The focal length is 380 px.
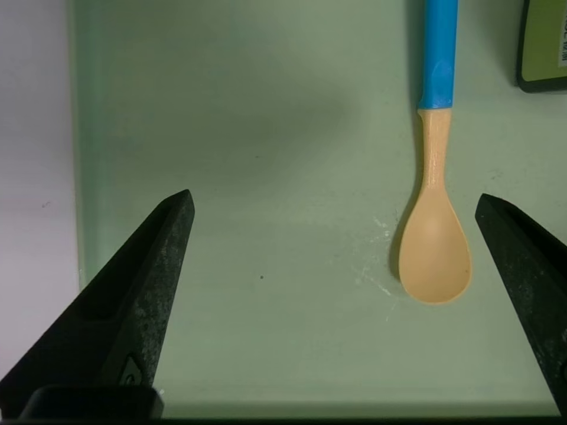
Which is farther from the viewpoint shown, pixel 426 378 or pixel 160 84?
pixel 426 378

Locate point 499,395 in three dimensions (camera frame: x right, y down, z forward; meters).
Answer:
(0.140, 0.118, 0.235)

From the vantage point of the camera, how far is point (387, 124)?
19.3cm

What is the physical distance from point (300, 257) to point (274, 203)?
3.3cm

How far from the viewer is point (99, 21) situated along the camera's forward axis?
177 mm

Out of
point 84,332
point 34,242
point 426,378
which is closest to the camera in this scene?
point 84,332

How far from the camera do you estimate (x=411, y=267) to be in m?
0.205

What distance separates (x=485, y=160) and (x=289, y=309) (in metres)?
0.135

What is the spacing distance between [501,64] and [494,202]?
0.388 ft

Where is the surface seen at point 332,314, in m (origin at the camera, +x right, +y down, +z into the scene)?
(0.028, 0.058, 0.216)

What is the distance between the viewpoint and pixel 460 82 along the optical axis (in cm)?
19.0

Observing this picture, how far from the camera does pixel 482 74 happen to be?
0.623ft

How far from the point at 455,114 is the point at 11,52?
215 mm

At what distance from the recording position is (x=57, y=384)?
0.063m

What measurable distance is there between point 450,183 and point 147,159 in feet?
0.520

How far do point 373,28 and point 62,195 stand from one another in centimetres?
17.4

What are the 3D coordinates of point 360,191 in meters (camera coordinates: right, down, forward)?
(0.041, -0.011, 0.200)

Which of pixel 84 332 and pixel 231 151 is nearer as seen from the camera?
pixel 84 332

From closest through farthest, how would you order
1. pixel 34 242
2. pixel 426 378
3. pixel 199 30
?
1. pixel 199 30
2. pixel 34 242
3. pixel 426 378

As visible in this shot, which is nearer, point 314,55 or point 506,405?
point 314,55

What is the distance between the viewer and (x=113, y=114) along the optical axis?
0.610 ft

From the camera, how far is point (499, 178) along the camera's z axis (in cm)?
20.3

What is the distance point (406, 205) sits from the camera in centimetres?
20.3
